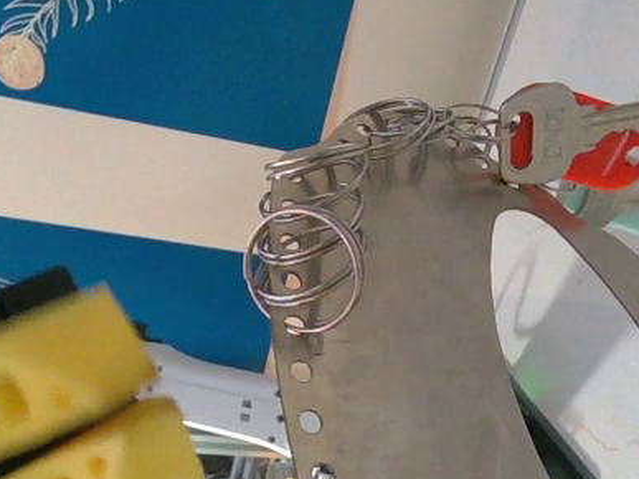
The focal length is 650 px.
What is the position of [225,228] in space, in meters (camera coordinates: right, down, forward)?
(-0.105, -0.011, 0.730)

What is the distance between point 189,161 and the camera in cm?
69.6

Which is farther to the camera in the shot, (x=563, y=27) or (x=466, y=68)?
(x=466, y=68)

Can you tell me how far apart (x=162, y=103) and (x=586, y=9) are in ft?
1.306

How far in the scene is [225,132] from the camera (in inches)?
27.23

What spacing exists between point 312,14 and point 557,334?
395 mm

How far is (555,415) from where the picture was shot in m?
0.455

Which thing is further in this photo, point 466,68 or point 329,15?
point 466,68

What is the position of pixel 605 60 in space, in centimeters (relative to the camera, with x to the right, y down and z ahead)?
(20.5, -12.8, 47.7)

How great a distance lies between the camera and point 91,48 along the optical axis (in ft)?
2.098

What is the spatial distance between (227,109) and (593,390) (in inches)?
17.58

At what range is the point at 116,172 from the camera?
2.250 feet

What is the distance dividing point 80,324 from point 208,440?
37.8 cm

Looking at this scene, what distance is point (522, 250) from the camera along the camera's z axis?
1.753ft

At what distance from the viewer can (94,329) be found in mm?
143

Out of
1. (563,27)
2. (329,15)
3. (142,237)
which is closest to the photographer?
(563,27)

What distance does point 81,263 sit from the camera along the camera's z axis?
2.344ft

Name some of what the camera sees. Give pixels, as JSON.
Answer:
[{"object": "keys", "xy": [545, 124]}, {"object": "keyring", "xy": [359, 273]}]
